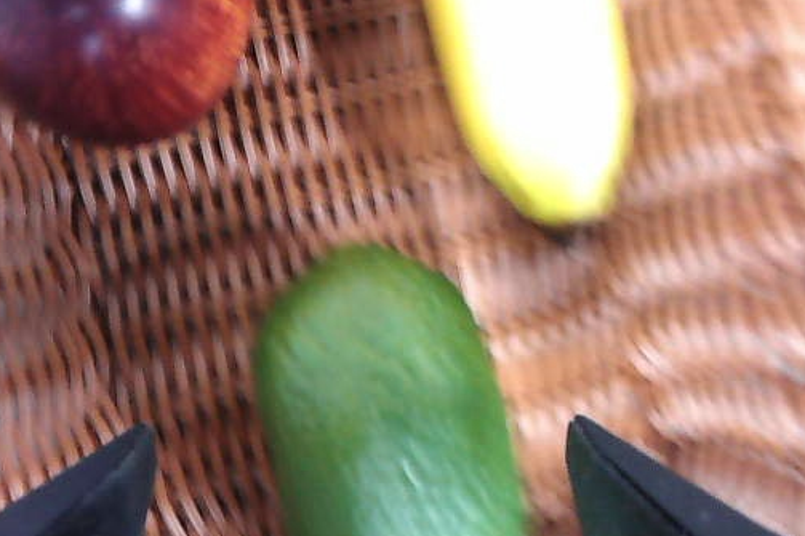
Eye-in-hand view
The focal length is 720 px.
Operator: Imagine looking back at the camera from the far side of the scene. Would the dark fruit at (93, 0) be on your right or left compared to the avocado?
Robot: right
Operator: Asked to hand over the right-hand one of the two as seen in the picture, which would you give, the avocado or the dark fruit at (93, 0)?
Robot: the avocado
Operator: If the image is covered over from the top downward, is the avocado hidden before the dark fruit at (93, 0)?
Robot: no
